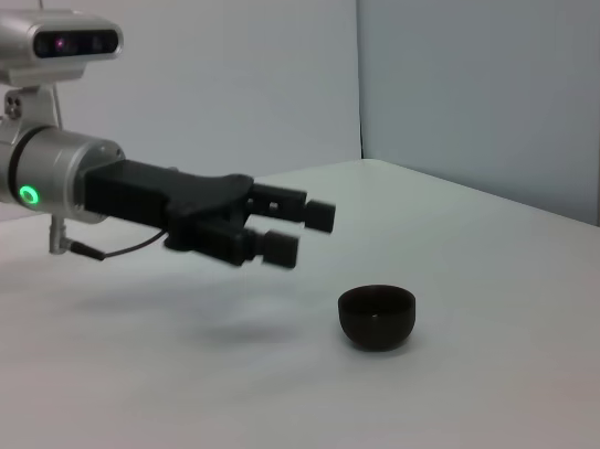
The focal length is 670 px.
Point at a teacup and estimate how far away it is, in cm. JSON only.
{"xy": [377, 314], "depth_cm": 45.4}
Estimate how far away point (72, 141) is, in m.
0.43
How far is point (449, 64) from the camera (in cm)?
80.0
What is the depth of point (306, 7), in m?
0.88
